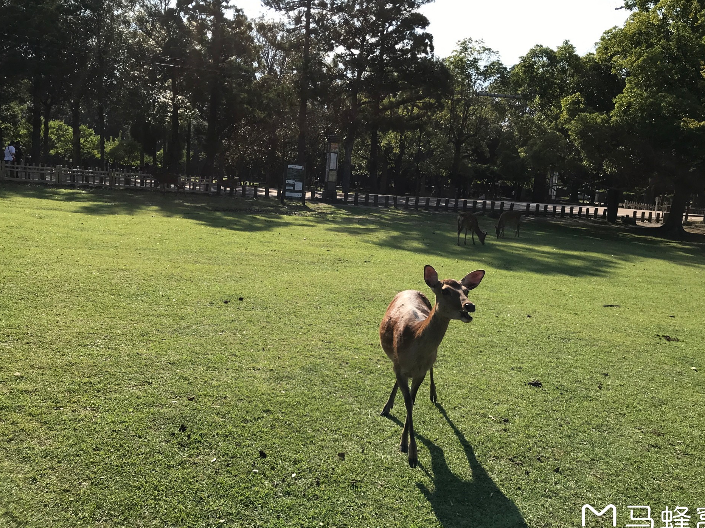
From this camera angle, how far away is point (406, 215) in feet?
93.3

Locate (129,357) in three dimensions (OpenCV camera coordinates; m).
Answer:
(-2.32, 0.97, 5.17)

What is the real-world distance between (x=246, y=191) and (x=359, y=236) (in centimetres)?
1847

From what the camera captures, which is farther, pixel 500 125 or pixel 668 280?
pixel 500 125

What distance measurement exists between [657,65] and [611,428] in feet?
76.4

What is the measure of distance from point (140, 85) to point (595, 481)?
35.7 meters

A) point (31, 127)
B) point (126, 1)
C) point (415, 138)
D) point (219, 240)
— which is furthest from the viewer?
point (415, 138)

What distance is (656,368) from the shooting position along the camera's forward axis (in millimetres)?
6285

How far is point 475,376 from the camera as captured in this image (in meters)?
5.60

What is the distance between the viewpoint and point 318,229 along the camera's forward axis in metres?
19.0

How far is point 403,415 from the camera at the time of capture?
4.63m

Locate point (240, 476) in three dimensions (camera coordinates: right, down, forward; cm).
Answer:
(-79, 150, 353)

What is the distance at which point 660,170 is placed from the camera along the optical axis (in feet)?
79.5

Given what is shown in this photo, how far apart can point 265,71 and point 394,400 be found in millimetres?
40265

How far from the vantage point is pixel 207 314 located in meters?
6.85

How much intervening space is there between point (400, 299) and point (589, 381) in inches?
101

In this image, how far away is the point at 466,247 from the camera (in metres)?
16.2

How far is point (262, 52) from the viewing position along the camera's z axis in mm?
42741

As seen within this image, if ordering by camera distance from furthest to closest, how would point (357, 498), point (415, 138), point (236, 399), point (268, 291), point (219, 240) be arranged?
point (415, 138), point (219, 240), point (268, 291), point (236, 399), point (357, 498)

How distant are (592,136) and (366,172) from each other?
36487 mm

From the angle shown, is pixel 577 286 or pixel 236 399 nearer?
pixel 236 399

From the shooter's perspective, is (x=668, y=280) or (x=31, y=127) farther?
(x=31, y=127)

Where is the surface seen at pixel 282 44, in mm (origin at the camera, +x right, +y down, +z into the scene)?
(-4870, -15297, 34447)
